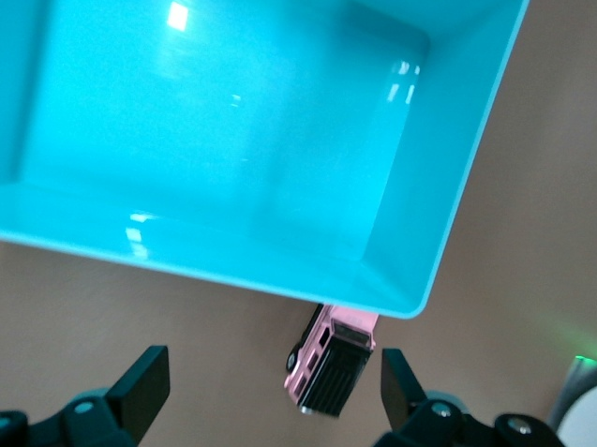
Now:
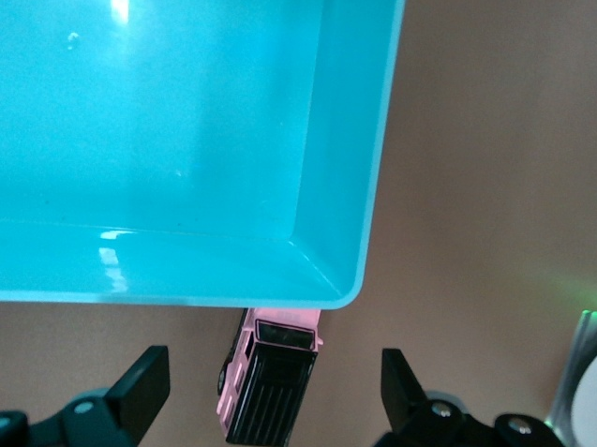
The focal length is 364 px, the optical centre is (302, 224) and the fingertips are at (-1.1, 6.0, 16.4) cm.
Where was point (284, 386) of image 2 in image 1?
[345, 371]
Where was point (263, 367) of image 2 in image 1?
[334, 353]
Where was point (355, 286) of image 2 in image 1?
[421, 304]
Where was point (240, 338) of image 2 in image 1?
[312, 331]
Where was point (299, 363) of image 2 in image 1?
[359, 355]
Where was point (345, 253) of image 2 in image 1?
[413, 279]
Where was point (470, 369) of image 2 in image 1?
[479, 387]
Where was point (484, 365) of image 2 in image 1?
[491, 385]
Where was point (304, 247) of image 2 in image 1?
[373, 268]
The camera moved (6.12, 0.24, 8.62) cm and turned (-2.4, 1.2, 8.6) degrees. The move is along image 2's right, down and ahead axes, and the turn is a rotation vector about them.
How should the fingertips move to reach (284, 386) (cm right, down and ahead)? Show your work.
Same point in image 1: (345, 371)
Lens distortion: small
With the camera's turn undone = (345, 371) rotated by (2.4, -1.2, -8.6) degrees = (357, 346)
Disparity in x = 357 - 284 = 73 px
Pixels from centre = 357 - 302 = 55 px
Depth = (focal length * move right - pixels from centre * move ahead) / disparity = (364 * 6.12 - 55 * 8.62) / 73 = (2227.68 - 474.1) / 73 = 1753.58 / 73 = 24.0 cm
Right of the camera = (x - centre x) * depth / focal length = (284 - 302) * 24.0 / 364 = -1.2 cm
Down from the camera = (y - centre y) * depth / focal length = (386 - 224) * 24.0 / 364 = 10.7 cm
From the fingertips = (right, down, depth) - fingertips = (-1.2, 10.7, 24.0) - (-1.1, 6.0, 16.4) = (-0.1, 4.7, 7.6) cm
Would closing now pinch that exact spot? no
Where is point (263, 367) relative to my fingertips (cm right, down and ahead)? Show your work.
Same point in image 1: (334, 353)
Lens distortion: small
With the camera's turn undone = (334, 353) rotated by (2.4, -1.2, -8.6) degrees = (343, 330)
Disparity in x = 343 - 263 = 80 px
Pixels from centre = 343 - 302 = 41 px
Depth = (focal length * move right - pixels from centre * move ahead) / disparity = (364 * 6.12 - 41 * 8.62) / 80 = (2227.68 - 353.42) / 80 = 1874.26 / 80 = 23.4 cm
Right of the camera = (x - centre x) * depth / focal length = (263 - 302) * 23.4 / 364 = -2.5 cm
Down from the camera = (y - centre y) * depth / focal length = (367 - 224) * 23.4 / 364 = 9.2 cm
From the fingertips = (right, down, depth) - fingertips = (-2.5, 9.2, 23.4) - (-1.1, 6.0, 16.4) = (-1.4, 3.2, 7.0) cm
Would closing now pinch that exact spot? no
